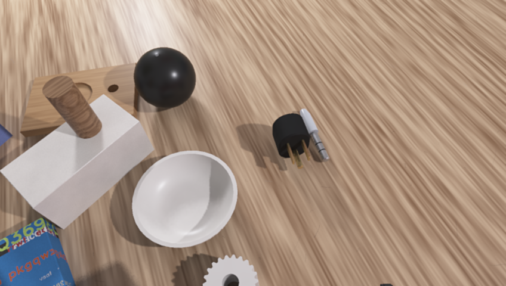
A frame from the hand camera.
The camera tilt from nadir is 34 degrees.
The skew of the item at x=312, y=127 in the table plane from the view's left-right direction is 74 degrees.
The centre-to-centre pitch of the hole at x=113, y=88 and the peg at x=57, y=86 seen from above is 7.6 centimeters.
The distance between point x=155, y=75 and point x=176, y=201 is 10.9 centimeters.
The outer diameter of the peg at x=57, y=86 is 2.1 centimeters.
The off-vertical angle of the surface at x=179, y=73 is 38 degrees.
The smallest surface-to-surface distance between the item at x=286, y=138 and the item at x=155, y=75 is 8.6 centimeters.
